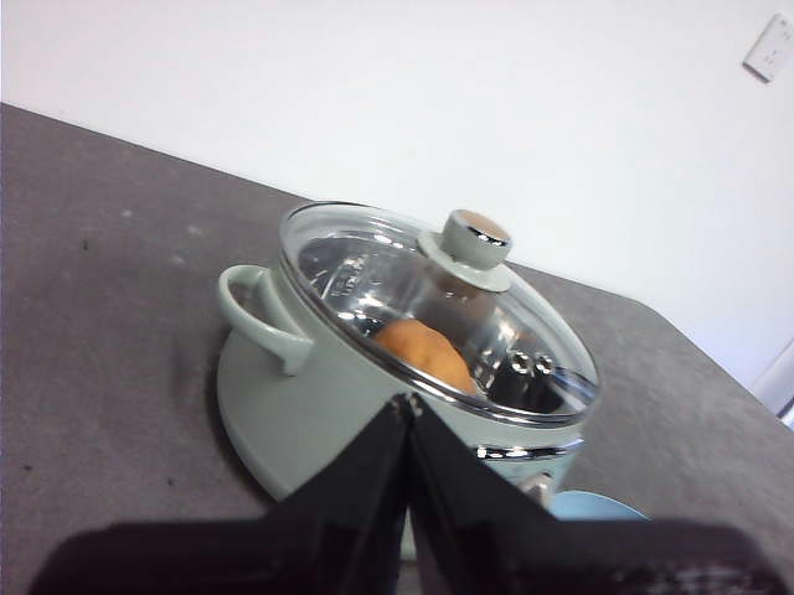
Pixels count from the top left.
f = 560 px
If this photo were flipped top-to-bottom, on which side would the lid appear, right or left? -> right
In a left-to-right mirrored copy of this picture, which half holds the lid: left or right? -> left
